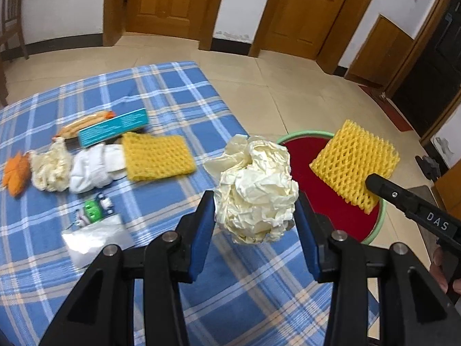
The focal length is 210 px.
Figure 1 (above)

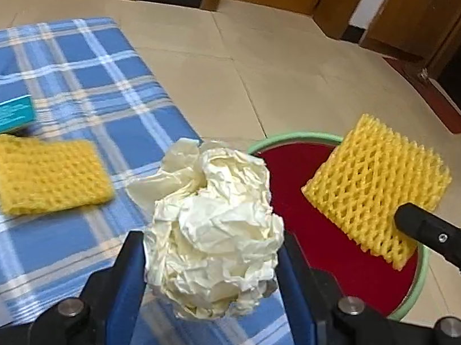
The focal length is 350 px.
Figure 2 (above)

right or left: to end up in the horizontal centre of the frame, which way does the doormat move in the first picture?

left

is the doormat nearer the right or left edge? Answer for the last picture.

right

